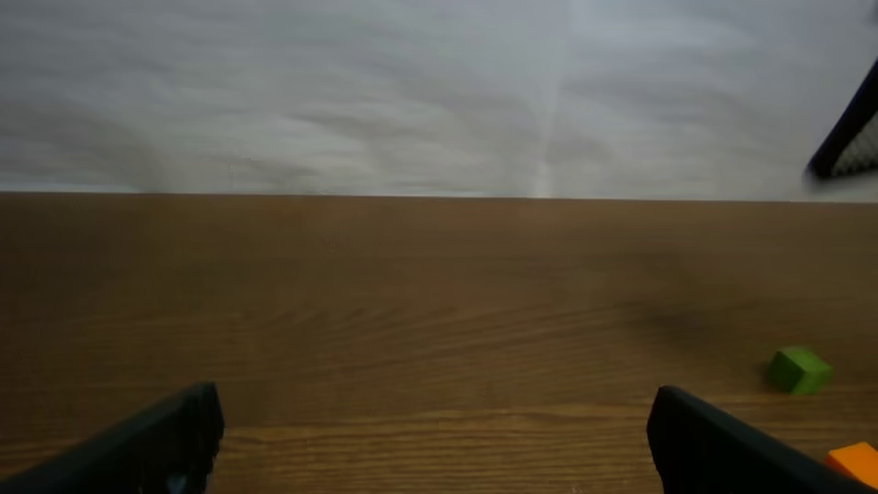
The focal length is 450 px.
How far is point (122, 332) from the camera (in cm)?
36.5
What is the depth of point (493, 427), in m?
0.308
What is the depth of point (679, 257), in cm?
55.1
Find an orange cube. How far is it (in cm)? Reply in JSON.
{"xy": [852, 459], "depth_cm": 29.5}
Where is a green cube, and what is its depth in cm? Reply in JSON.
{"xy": [800, 372], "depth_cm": 34.9}
